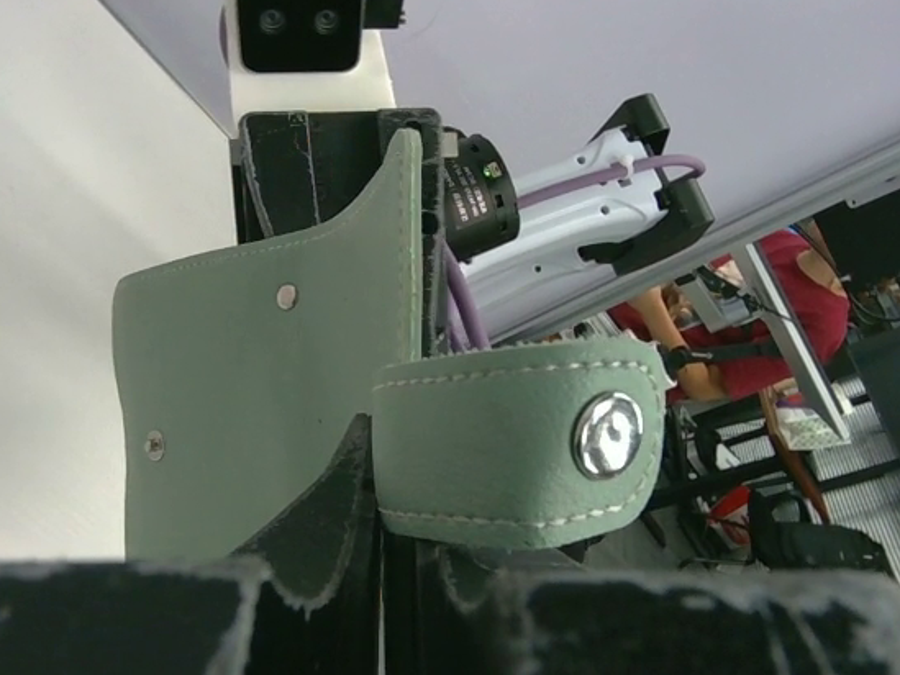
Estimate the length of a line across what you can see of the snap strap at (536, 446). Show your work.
Actual size: about 3.7 cm
Endpoints: (375, 468), (664, 429)
Apparent size = sqrt((664 - 375)^2 + (468 - 429)^2) = 292 px
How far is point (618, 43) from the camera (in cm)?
75.5
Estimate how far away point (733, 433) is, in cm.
466.9
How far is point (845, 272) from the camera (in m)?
0.98
